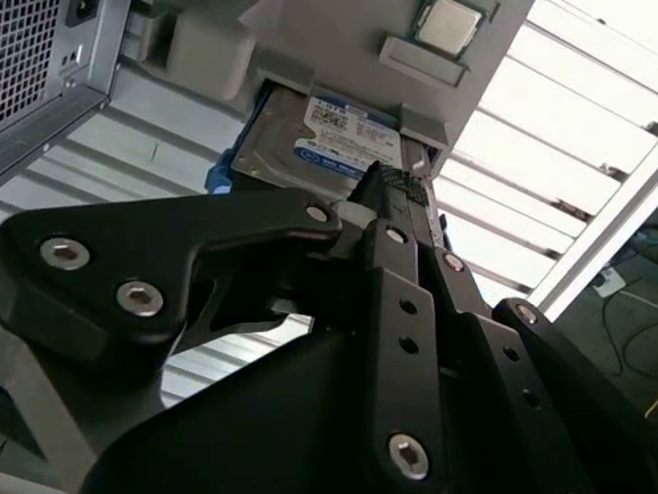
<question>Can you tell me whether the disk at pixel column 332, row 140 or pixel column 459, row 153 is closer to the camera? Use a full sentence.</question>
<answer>Comparing the disk at pixel column 332, row 140 and pixel column 459, row 153, the smaller distance from the camera belongs to the disk at pixel column 332, row 140.</answer>
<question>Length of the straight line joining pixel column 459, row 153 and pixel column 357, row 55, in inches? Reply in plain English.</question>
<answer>Straight-line distance, pixel column 459, row 153 to pixel column 357, row 55: 4.1 inches.</answer>
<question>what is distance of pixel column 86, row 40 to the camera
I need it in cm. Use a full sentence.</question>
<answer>Pixel column 86, row 40 has a depth from the camera of 32.9 centimeters.</answer>
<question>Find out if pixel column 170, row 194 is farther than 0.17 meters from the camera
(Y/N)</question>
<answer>Y</answer>
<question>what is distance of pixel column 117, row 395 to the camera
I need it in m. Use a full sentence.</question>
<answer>Looking through the camera, pixel column 117, row 395 is about 0.072 meters away.</answer>
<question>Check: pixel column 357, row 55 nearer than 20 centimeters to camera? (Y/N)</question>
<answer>N</answer>
